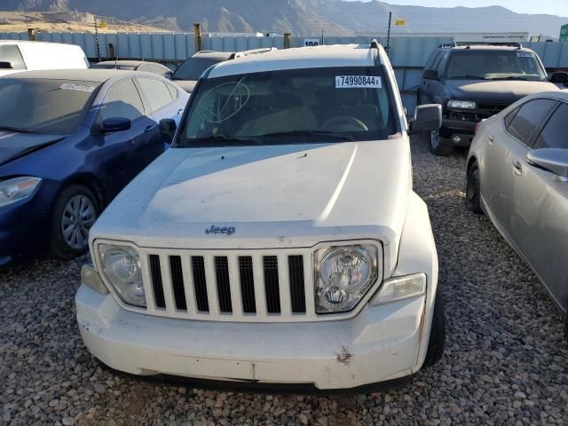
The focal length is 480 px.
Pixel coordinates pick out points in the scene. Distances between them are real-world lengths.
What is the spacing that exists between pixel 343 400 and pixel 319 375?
0.65m

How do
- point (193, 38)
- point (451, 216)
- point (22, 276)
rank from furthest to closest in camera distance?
1. point (193, 38)
2. point (451, 216)
3. point (22, 276)

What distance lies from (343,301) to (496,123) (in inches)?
144

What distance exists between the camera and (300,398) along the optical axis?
273 cm

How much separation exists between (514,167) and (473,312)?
1.38 m

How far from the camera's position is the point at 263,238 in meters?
2.20

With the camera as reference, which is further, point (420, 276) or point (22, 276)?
point (22, 276)

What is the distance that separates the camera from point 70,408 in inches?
107

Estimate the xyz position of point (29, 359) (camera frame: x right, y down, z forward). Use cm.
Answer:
(-166, 96, 315)

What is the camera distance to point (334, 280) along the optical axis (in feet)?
7.41

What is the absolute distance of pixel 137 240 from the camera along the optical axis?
7.68 ft

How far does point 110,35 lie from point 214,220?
54.2ft

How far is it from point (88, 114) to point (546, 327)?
448 centimetres

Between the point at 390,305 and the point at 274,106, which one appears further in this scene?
the point at 274,106

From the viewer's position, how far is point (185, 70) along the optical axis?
11.6 m

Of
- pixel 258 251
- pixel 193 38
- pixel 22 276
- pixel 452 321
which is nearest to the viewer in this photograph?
pixel 258 251

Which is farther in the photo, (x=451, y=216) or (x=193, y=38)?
(x=193, y=38)

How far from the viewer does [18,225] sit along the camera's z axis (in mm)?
3951

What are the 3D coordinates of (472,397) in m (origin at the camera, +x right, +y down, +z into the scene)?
(1.06, 1.03, 2.71)

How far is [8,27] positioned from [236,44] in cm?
3468

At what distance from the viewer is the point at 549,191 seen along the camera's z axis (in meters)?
3.32

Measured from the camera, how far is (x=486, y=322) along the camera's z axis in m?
3.43

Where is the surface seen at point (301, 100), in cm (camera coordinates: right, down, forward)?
(13, -86, 370)
